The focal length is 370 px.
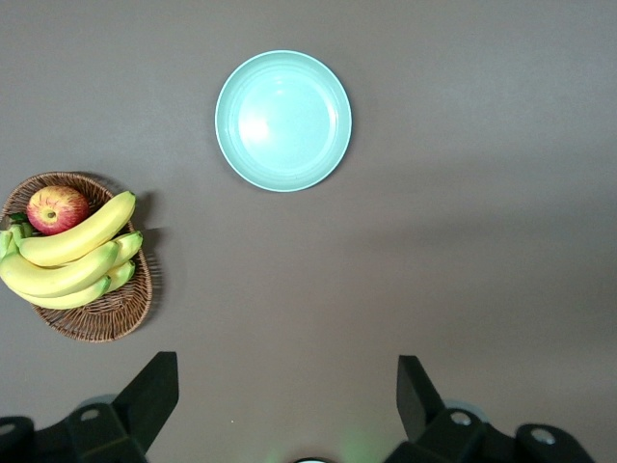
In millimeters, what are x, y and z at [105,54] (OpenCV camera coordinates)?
(-302, -265, 542)

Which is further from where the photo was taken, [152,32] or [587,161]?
[587,161]

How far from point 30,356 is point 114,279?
260 millimetres

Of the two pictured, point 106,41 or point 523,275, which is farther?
point 523,275

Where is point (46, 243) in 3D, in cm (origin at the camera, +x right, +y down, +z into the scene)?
(-37.0, 1.1, 51.7)

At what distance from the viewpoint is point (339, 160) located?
57.5cm

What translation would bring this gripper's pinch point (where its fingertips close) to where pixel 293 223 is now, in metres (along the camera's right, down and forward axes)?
(-0.018, -0.082, 0.436)

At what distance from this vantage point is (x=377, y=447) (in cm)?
69.6

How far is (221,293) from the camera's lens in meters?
0.625

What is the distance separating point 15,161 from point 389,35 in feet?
1.970

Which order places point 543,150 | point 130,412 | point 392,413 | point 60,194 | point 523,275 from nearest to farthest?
point 130,412, point 60,194, point 543,150, point 523,275, point 392,413

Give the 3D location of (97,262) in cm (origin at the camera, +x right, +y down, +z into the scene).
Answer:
(-29.6, 3.8, 51.4)

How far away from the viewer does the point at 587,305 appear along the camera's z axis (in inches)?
25.12

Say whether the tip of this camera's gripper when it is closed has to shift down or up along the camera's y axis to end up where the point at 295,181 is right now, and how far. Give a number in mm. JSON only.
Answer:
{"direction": "up", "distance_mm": 144}

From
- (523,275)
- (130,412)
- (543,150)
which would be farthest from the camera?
(523,275)

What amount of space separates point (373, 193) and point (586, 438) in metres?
0.620

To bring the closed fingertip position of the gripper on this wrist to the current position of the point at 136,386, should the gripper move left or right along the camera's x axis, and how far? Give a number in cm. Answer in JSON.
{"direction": "left", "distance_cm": 4.7}

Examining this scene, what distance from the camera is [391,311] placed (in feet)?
2.085

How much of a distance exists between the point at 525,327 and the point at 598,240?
0.185 metres

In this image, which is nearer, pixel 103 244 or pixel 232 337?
pixel 103 244

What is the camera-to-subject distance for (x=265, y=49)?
545 mm

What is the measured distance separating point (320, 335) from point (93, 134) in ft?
1.588

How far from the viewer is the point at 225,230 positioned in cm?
60.2

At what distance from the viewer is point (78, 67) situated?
545 mm

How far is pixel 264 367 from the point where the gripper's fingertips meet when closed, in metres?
0.526

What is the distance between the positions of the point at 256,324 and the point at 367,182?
30.1 centimetres

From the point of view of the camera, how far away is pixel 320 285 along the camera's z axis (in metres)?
0.623
